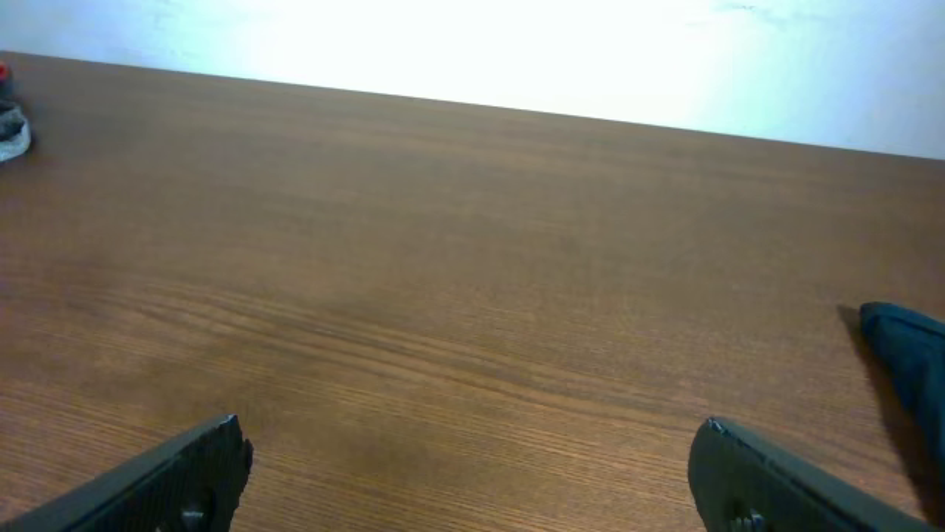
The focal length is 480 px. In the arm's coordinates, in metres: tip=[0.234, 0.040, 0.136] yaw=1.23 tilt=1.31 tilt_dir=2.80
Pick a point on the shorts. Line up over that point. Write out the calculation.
Shorts: pixel (908, 348)
Spot straight below the gripper: below the image
Offset right in the image ≈ 0.279 m
Offset up in the image ≈ 0.148 m
Image right, in the arm's axes = (cos(yaw), sin(yaw)) = (cos(1.23), sin(1.23)) = (0.334, 0.942)
Image up, in the arm's axes = (-sin(yaw), cos(yaw)) = (-0.942, 0.334)
Move = offset right * image right + offset up * image up = 0.279 * (0.334, 0.942) + 0.148 * (-0.942, 0.334) = (-0.046, 0.312) m
Target = tip + move = (0.234, 0.040) + (-0.046, 0.312) = (0.188, 0.352) m
Length of the move = sqrt((-0.046)^2 + 0.312^2) = 0.315 m
Already lined up (within 0.02 m)? 0.315 >= 0.02, so no
